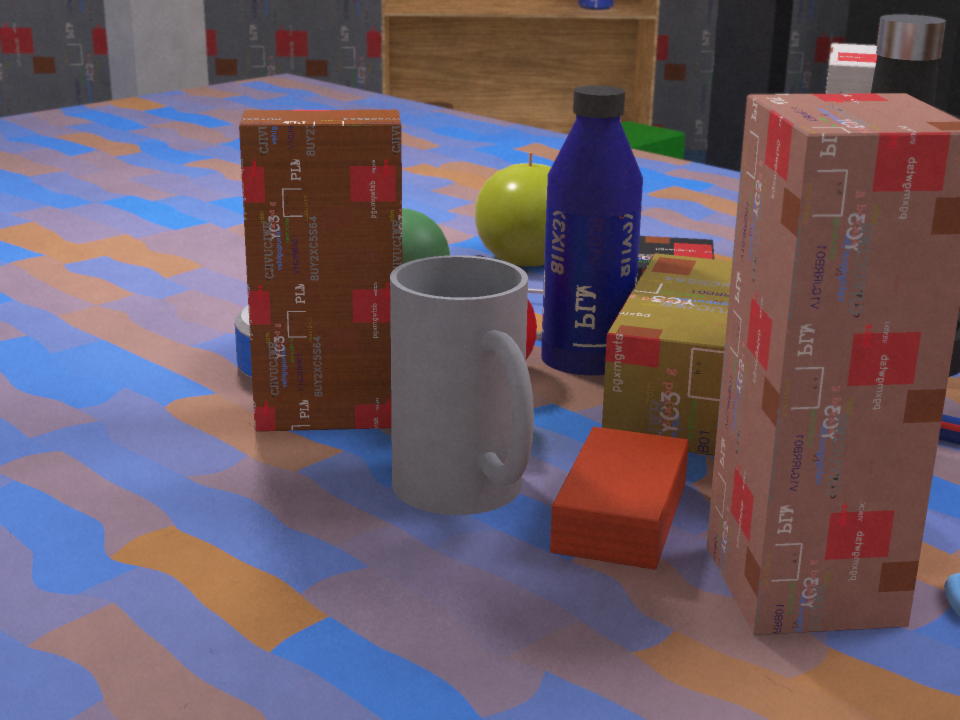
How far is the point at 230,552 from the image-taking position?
0.628 m

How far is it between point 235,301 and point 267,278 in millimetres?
235

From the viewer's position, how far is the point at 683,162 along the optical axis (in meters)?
1.334

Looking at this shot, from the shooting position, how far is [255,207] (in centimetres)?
70.0

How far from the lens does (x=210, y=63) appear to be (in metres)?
4.217

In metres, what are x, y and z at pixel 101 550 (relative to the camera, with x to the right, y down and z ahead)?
(-0.175, 0.088, 0.627)

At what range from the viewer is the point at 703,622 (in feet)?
1.902

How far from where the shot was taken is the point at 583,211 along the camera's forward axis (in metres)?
0.792

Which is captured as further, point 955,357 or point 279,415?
point 955,357

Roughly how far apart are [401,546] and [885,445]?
0.226 m

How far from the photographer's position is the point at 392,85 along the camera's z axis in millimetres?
2931

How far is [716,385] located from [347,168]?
224 millimetres

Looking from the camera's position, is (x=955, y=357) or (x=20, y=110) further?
(x=20, y=110)

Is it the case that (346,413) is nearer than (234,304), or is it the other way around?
(346,413)

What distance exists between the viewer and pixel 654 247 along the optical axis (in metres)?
1.001

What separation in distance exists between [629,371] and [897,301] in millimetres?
223

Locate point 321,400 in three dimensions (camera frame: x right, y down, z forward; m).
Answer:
(-0.087, 0.022, 0.744)
